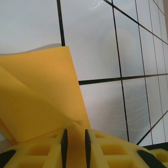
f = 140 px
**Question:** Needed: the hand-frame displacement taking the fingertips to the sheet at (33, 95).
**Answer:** 0.027 meters left, 0.027 meters up, 0.007 meters forward

